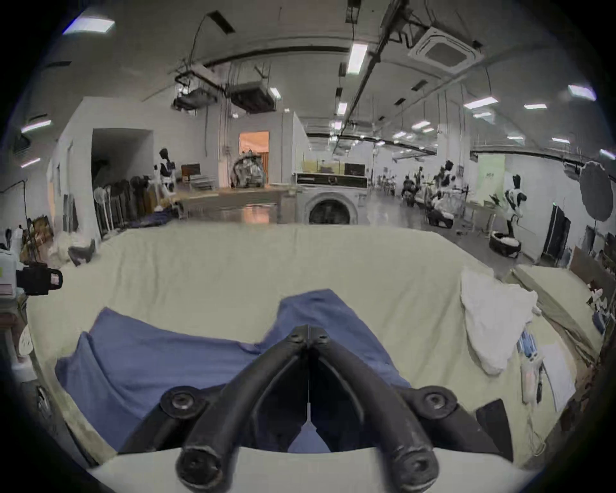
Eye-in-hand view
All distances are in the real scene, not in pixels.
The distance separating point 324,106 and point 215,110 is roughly 4477 millimeters.
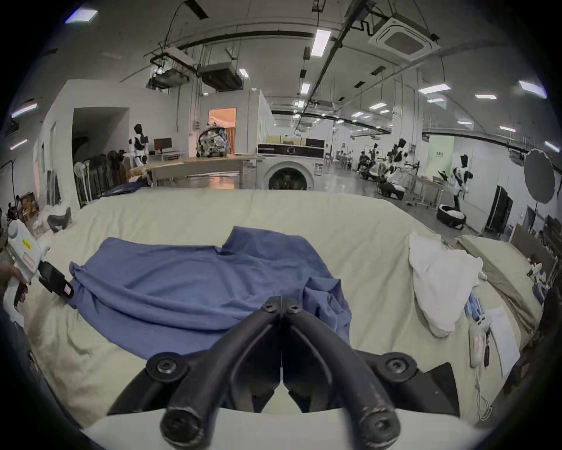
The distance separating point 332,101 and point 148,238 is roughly 9006 millimeters.
